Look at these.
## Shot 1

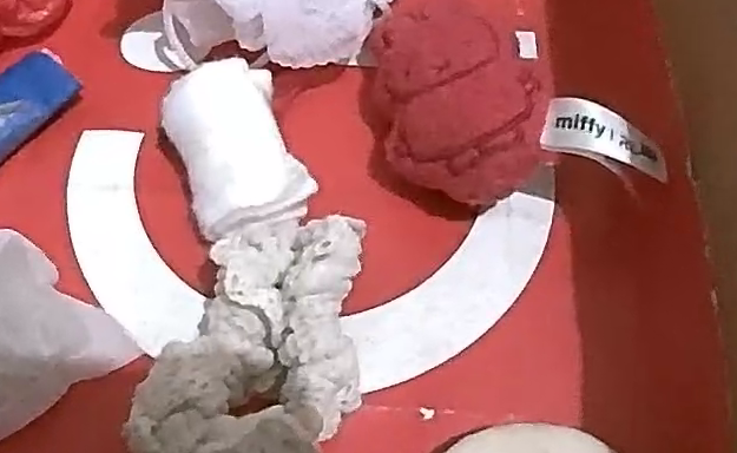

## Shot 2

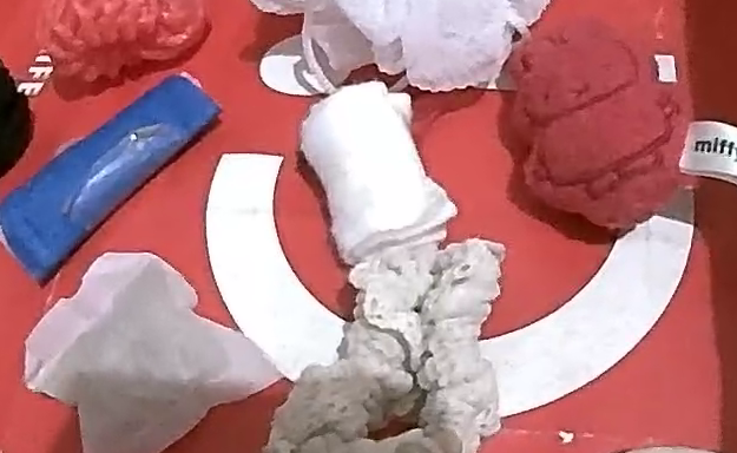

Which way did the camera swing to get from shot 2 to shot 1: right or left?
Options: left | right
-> right
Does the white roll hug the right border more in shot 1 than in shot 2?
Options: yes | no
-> no
